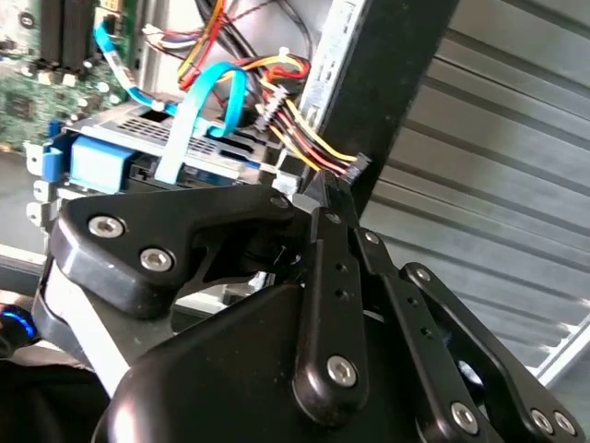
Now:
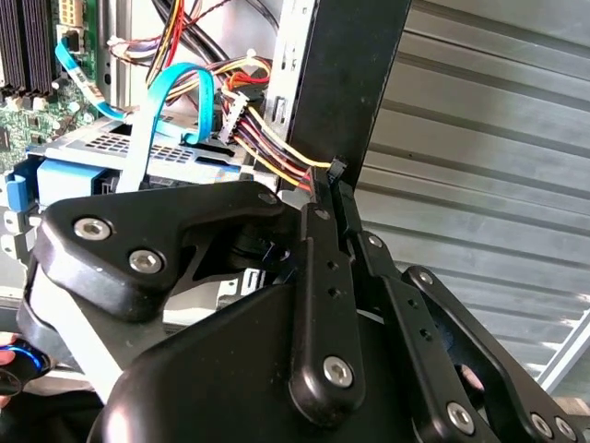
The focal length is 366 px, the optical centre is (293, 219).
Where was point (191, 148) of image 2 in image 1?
[214, 140]
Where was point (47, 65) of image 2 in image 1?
[82, 45]
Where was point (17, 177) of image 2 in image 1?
[53, 149]
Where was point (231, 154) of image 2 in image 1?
[251, 151]
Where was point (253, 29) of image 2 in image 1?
[284, 32]
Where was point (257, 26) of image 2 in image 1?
[287, 30]
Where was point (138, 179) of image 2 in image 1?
[176, 166]
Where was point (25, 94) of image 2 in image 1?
[56, 69]
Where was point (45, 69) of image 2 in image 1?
[79, 48]
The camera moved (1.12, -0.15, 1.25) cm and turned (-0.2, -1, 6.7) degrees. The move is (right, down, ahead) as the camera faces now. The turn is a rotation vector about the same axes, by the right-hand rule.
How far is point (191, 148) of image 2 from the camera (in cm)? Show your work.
Match in image 1: (214, 140)
Lens distortion: small
Corrected for the turn = (214, 140) rotated by (0.2, 1, -6.7) degrees = (212, 148)
Shift in x = 212 - 191 = 21 px
Pixels from centre = 212 - 293 = -81 px
Depth = (focal length × move right - pixels from centre × move ahead) / shift = (366 × 1.12 - (-81) × 1.25) / 21 = (409.92 - (-101.25)) / 21 = 511.17 / 21 = 24.3 cm
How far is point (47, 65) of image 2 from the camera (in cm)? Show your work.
Match in image 1: (82, 45)
Lens distortion: small
Corrected for the turn = (82, 45) rotated by (0.2, 1, -6.7) degrees = (71, 70)
Shift in x = 71 - 47 = 24 px
Pixels from centre = 71 - 293 = -222 px
Depth = (focal length × move right - pixels from centre × move ahead) / shift = (366 × 1.12 - (-222) × 1.25) / 24 = (409.92 - (-277.5)) / 24 = 687.42 / 24 = 28.6 cm
